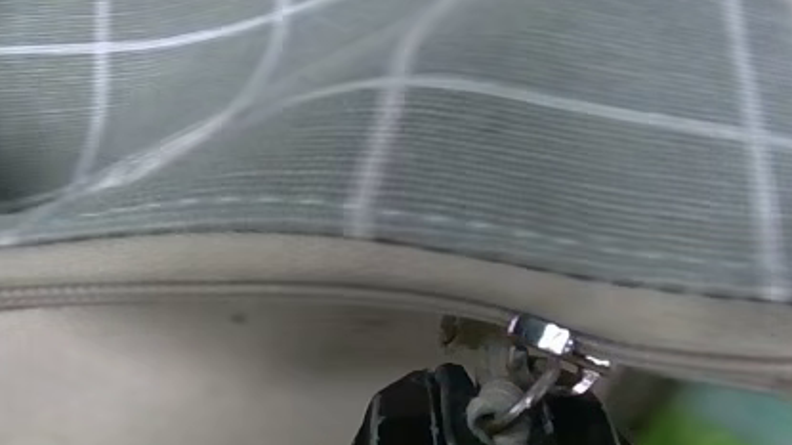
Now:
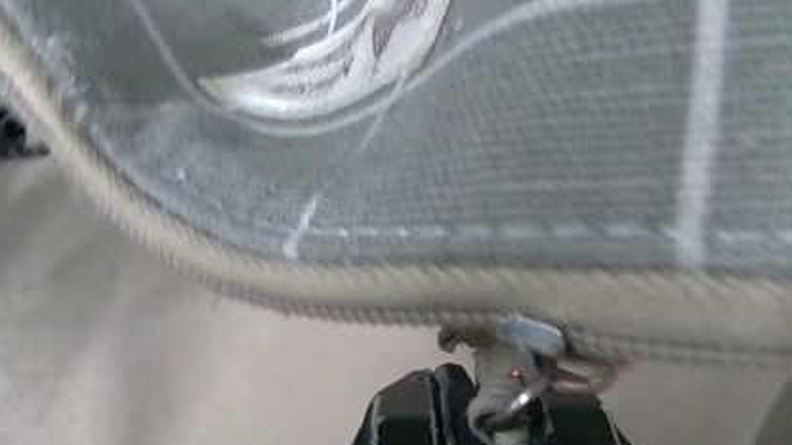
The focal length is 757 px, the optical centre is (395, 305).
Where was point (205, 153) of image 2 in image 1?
moved
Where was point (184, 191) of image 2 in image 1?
moved
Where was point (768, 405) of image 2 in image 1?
hidden
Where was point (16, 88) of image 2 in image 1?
out of view
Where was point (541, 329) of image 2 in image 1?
moved
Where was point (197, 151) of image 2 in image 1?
moved
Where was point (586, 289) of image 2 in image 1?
moved
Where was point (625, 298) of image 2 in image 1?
moved
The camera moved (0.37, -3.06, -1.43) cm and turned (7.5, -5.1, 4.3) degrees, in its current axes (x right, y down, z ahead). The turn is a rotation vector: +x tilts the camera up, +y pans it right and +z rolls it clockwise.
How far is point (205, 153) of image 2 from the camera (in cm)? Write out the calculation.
In image 1: it moved, so can't triangulate
Estimated depth ≈ 8.6 cm
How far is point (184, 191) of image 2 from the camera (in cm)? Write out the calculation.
In image 1: it moved, so can't triangulate
Estimated depth ≈ 7.8 cm
